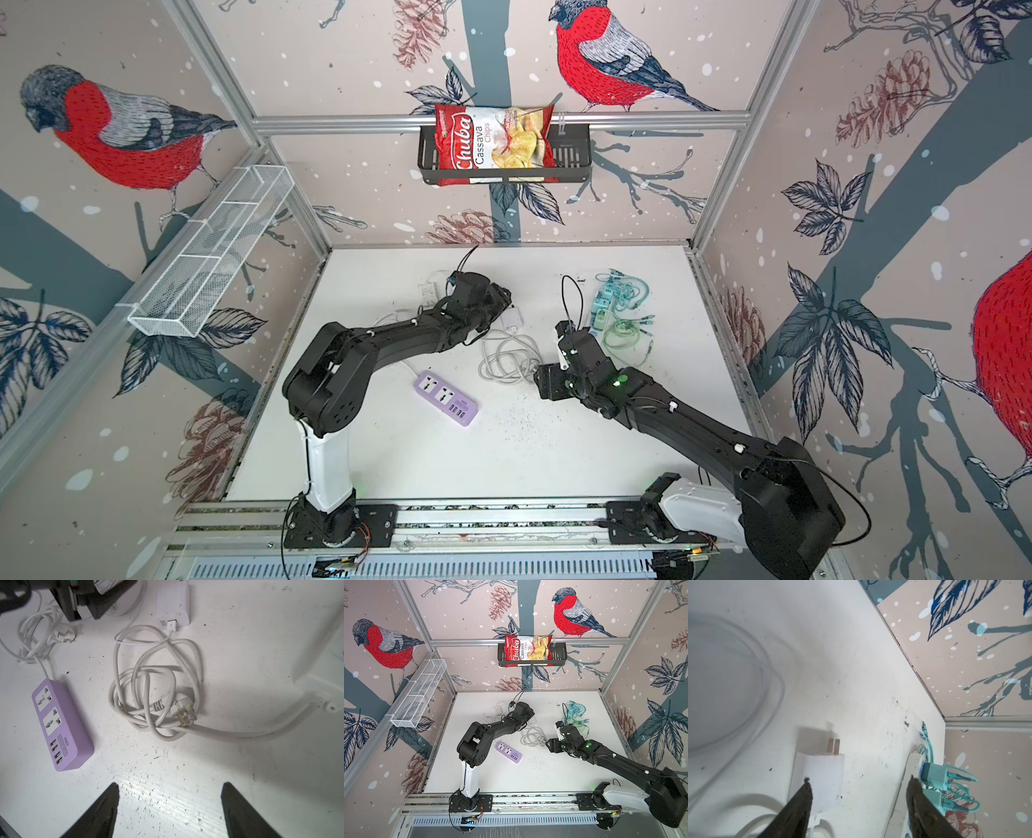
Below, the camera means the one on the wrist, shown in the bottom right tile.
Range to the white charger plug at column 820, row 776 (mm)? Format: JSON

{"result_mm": 143}

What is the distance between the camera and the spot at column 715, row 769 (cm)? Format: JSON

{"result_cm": 10.8}

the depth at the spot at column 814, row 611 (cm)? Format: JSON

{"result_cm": 17.6}

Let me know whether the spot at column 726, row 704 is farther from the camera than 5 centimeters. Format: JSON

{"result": true}

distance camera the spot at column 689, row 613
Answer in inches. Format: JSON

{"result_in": 3.9}

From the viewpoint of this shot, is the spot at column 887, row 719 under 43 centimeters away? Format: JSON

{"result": true}

